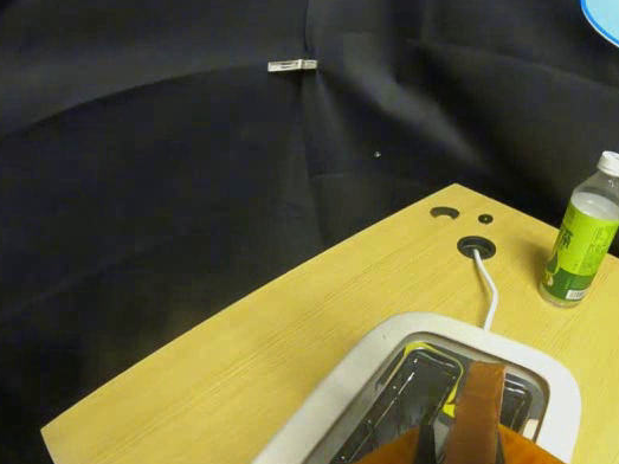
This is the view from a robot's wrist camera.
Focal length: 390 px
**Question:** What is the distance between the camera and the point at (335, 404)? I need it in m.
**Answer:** about 0.165 metres

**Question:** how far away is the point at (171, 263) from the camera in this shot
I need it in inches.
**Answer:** about 29.9 inches

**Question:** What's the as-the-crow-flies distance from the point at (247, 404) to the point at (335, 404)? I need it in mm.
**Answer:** about 214 millimetres

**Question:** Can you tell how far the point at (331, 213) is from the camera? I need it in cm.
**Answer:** about 89.2 centimetres

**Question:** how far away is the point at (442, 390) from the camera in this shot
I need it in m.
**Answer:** about 0.161 metres

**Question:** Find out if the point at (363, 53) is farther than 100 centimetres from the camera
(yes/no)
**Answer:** no

